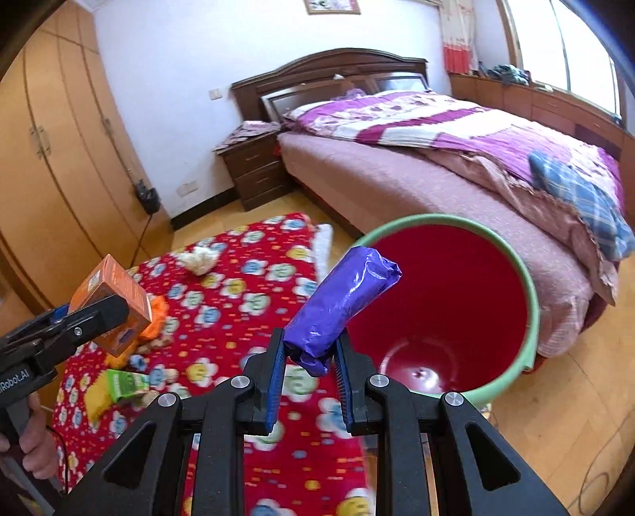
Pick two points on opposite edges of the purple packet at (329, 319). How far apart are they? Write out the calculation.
Actual size ≈ 6.8 cm
Edge pixels: (296, 363), (379, 254)
Size in pixels = sqrt((379 - 296)^2 + (363 - 254)^2) = 137 px
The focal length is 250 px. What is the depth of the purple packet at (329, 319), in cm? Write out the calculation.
Depth = focal length * actual size / size in pixels = 250 * 6.8 / 137 = 12.4 cm
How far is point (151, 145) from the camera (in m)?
1.450
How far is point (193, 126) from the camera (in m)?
1.523
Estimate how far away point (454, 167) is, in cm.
63.8
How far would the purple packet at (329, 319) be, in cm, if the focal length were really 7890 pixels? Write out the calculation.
Depth = focal length * actual size / size in pixels = 7890 * 6.8 / 137 = 391.6 cm
